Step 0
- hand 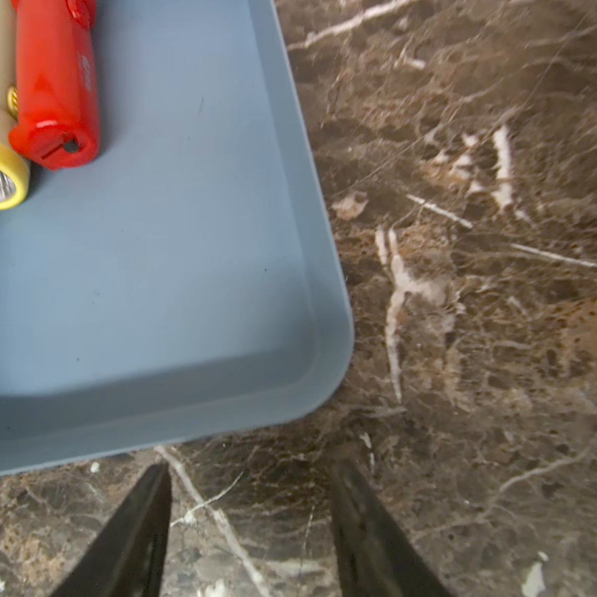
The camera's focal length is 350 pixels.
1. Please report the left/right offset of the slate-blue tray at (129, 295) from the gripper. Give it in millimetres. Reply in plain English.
The horizontal offset in the image from the tool tip to the slate-blue tray at (129, 295) is 58 millimetres to the left.
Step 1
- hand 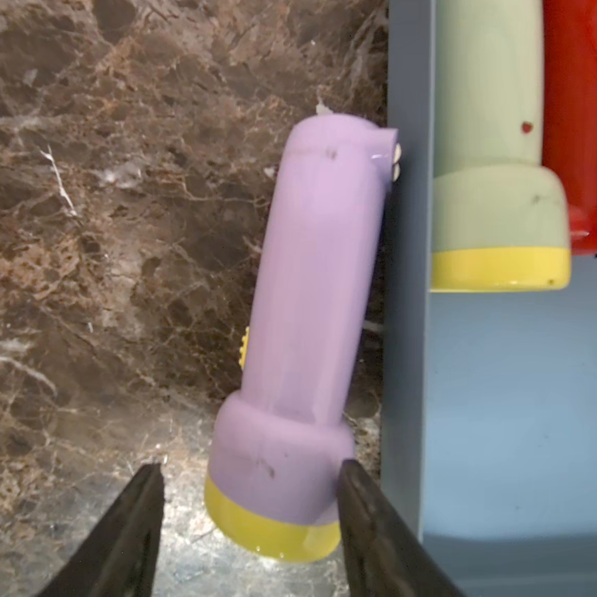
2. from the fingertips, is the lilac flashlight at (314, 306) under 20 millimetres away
no
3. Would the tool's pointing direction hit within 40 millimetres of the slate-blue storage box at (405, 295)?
no
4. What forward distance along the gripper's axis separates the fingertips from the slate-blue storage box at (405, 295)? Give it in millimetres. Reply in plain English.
Measured along the approach axis, the fingertips are short of the slate-blue storage box at (405, 295) by 36 millimetres.
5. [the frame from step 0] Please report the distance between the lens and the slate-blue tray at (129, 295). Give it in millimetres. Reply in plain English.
The estimated depth of the slate-blue tray at (129, 295) from the camera is 169 millimetres.
